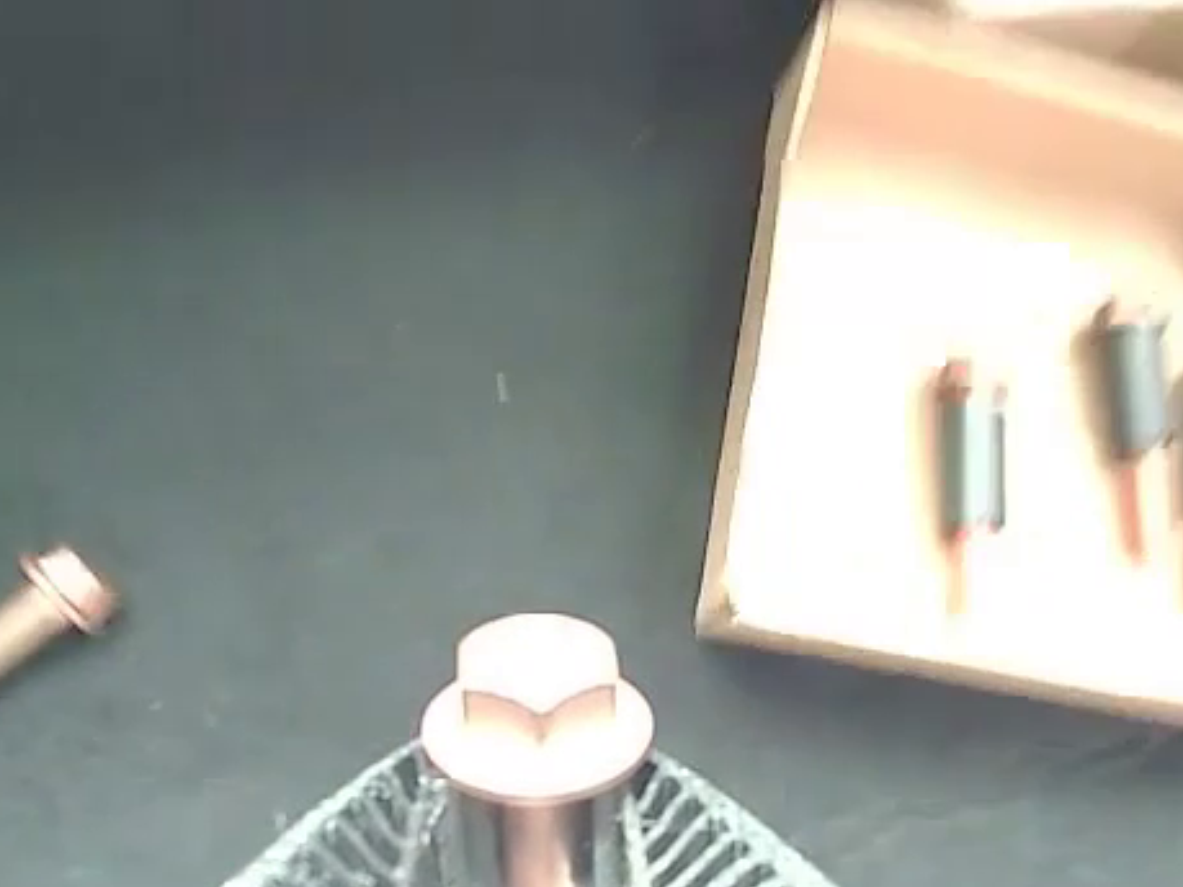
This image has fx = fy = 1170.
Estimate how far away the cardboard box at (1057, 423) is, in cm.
27.4
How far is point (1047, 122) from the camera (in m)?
0.274
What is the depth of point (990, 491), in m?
0.283
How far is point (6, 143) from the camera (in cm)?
26.2
